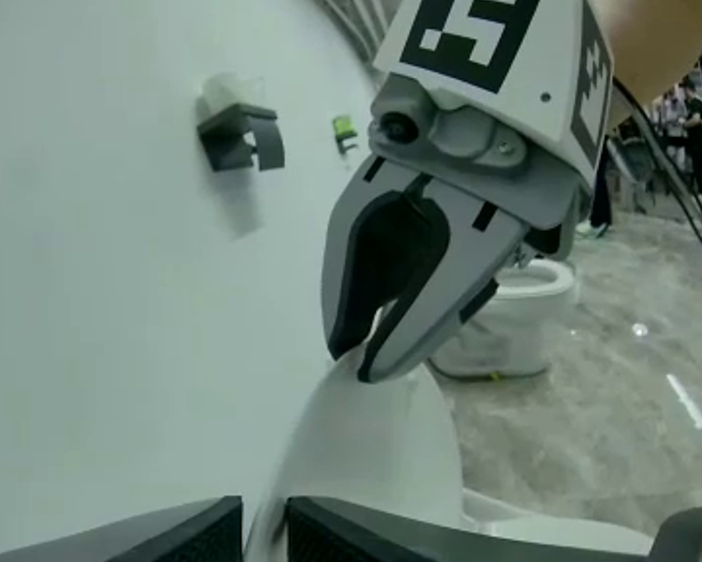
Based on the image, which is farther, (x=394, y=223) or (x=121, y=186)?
(x=121, y=186)

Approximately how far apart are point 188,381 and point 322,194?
3.056 feet

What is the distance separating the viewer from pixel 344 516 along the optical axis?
74 mm

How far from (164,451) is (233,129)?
577 mm

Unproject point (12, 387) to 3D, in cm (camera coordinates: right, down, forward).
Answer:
(-32.1, 8.6, 15.3)

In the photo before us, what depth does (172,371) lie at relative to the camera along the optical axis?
0.363 metres

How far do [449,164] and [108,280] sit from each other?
377 mm

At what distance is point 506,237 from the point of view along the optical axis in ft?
0.406

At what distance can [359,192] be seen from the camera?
171 mm

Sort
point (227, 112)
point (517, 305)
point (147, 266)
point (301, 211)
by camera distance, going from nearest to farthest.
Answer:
point (147, 266), point (227, 112), point (301, 211), point (517, 305)

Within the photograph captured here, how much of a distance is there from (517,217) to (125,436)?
1.407ft

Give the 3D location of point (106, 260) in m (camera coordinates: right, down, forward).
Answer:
(-0.300, -0.042, 0.296)

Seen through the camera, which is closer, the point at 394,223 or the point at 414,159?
the point at 414,159

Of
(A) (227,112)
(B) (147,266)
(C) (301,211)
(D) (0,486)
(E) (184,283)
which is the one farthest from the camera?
(C) (301,211)

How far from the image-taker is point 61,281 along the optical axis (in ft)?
0.763

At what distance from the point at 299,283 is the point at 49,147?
66.0 centimetres

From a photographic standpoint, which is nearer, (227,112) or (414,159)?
(414,159)

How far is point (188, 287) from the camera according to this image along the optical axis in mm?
428

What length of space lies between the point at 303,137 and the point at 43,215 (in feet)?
3.180

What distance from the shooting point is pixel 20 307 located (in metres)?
0.182

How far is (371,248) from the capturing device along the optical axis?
0.172 meters

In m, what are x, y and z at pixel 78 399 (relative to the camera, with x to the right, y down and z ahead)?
(-0.298, 0.121, 0.220)

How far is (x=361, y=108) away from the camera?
2594mm
